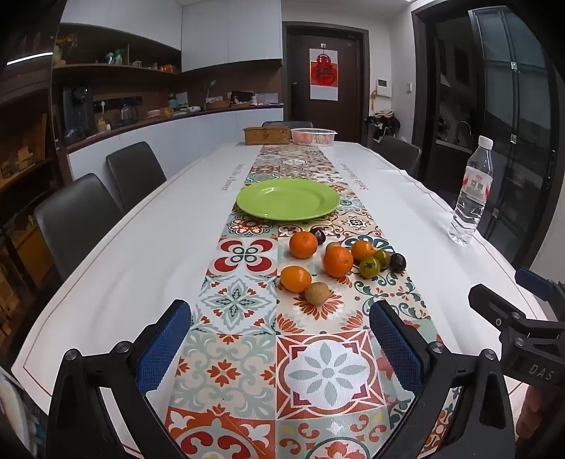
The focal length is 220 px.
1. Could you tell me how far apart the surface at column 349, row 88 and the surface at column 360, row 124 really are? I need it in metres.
0.48 m.
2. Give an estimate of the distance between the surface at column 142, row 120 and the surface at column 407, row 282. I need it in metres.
2.06 m.
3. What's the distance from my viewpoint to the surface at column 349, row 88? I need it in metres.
2.04 m.
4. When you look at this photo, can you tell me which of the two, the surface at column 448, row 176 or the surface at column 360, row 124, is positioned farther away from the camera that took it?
The surface at column 360, row 124.
